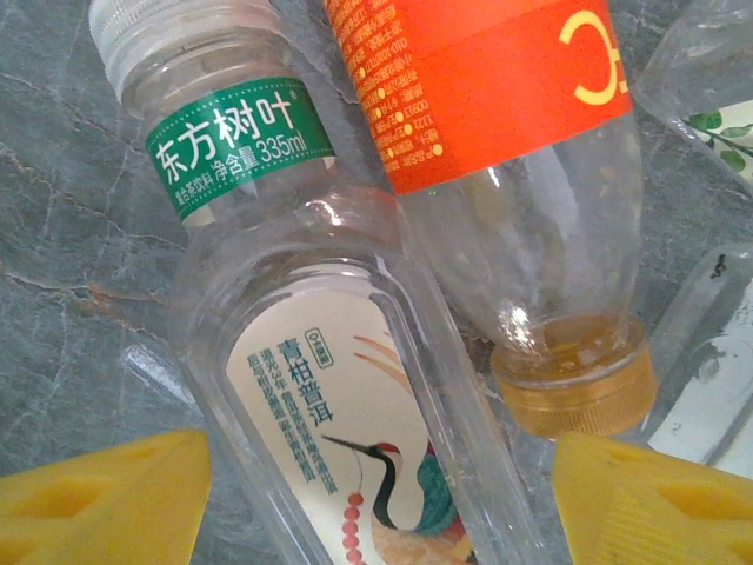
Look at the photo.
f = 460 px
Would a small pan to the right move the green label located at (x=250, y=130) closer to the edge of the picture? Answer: Yes.
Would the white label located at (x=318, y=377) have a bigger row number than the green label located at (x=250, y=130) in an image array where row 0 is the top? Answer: Yes.
